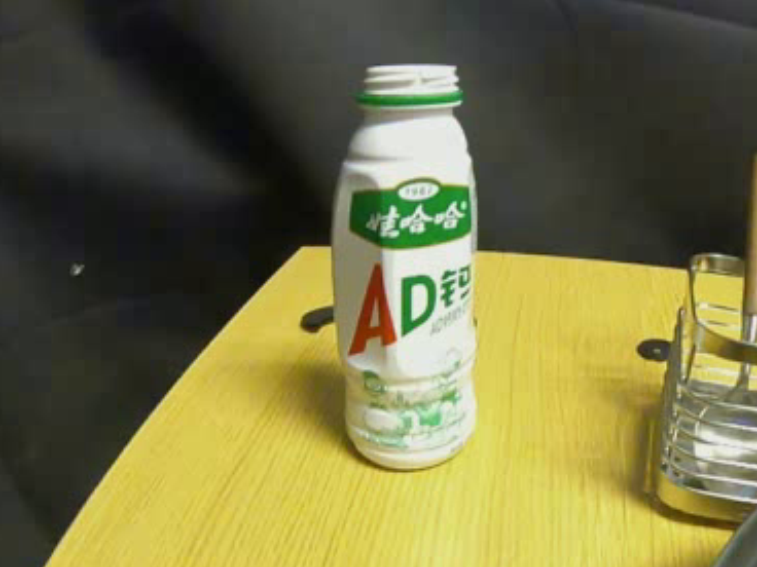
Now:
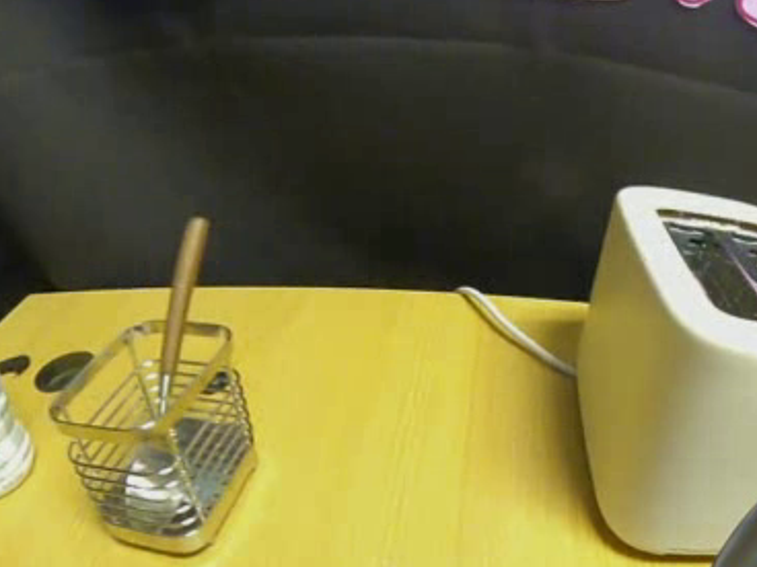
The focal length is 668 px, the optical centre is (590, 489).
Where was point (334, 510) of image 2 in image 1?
out of view
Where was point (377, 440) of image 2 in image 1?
out of view
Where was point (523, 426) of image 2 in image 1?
out of view
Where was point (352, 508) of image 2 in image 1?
out of view
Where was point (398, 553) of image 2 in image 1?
out of view
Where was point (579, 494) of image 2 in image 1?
out of view
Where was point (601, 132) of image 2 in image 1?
out of view
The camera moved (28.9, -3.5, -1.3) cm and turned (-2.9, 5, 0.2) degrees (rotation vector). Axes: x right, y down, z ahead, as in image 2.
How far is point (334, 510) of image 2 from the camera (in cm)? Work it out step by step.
Match in image 1: out of view, so can't triangulate
Estimated depth ≈ 37.0 cm
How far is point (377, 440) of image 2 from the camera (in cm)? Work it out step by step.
Match in image 1: out of view, so can't triangulate
Estimated depth ≈ 42.3 cm
